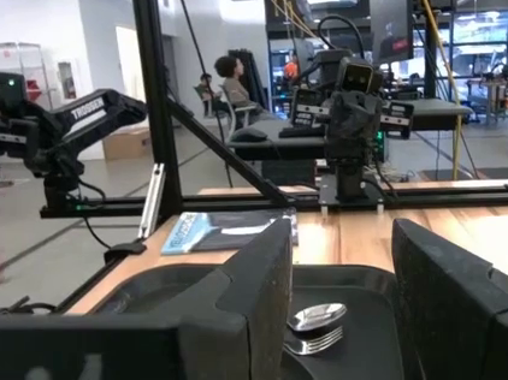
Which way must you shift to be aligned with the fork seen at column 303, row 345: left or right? In this image, the fork seen at column 303, row 345 sits on the gripper's left.
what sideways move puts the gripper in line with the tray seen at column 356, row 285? The arm's lateral step to align the jaws with the tray seen at column 356, row 285 is 4.8 cm to the right.
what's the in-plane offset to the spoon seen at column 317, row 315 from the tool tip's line For a straight-on approach to the spoon seen at column 317, row 315, shift the end effector 0.4 cm to the left and 24.2 cm down.
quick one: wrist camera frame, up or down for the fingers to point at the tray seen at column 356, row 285 In image space, the end effector points at the tray seen at column 356, row 285 after moving down.
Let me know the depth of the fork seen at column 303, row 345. The distance from the camera to the fork seen at column 303, row 345 is 38.9 cm.
